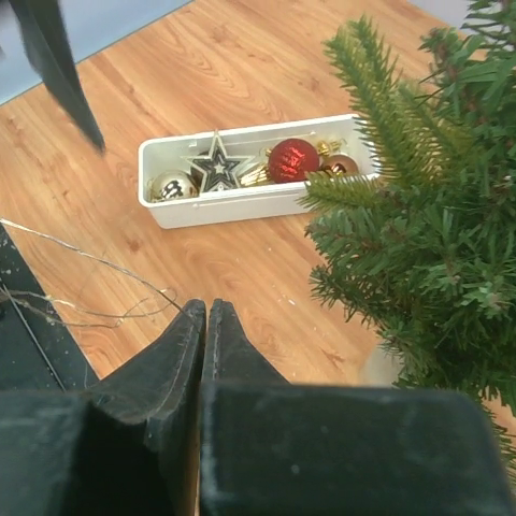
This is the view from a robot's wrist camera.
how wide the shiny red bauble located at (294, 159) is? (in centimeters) Maybe 5.6 cm.
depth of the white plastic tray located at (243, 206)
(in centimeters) Somewhere near 53.1 cm.
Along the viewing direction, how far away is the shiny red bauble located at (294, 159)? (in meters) Depth: 0.506 m.
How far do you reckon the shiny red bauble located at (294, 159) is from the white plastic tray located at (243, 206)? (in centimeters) About 7.8 cm apart.
